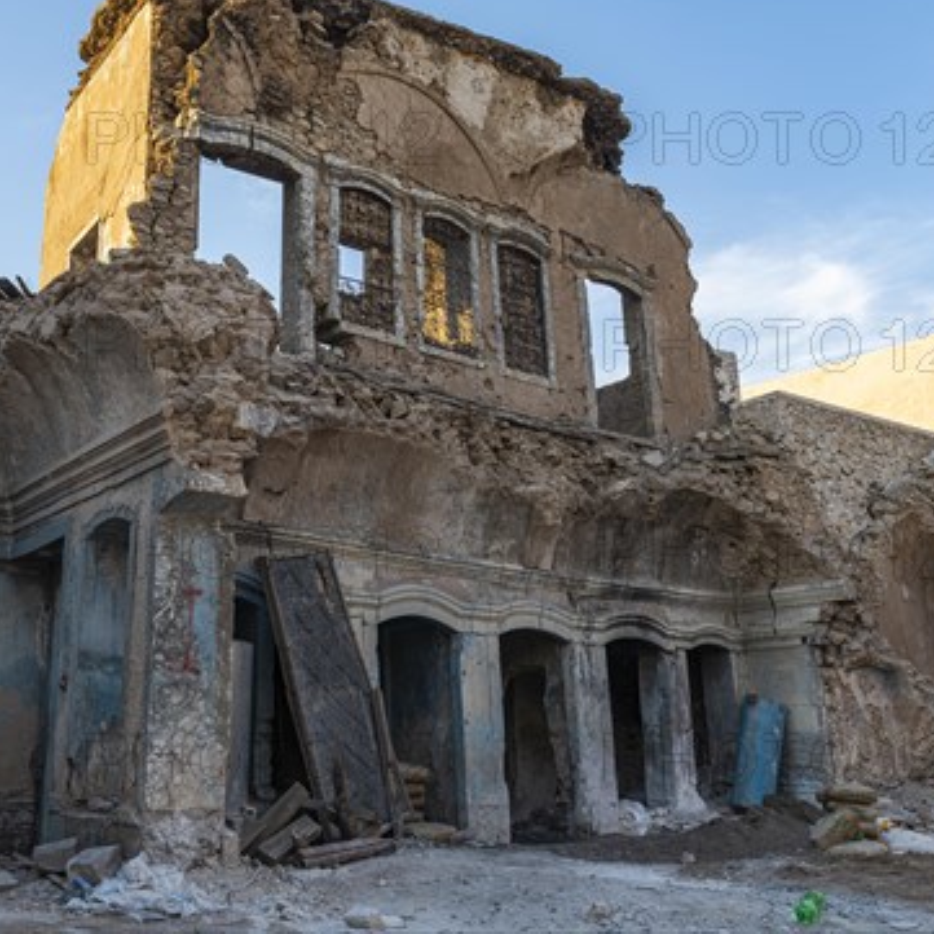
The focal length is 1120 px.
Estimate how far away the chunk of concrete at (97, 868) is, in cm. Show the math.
Endpoints: (65, 872), (122, 859)
Real size ≈ 37.6 cm
Size in pixels = √((122 − 65)² + (872 − 859)²) = 58 px
Depth = focal length × real size / size in pixels = 1120 × 37.6 / 58 = 726.1 cm
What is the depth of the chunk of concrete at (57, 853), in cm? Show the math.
Endpoints: (31, 862), (78, 851)
Real size ≈ 33.6 cm
Size in pixels = √((78 − 31)² + (862 − 851)²) = 48 px
Depth = focal length × real size / size in pixels = 1120 × 33.6 / 48 = 784.0 cm
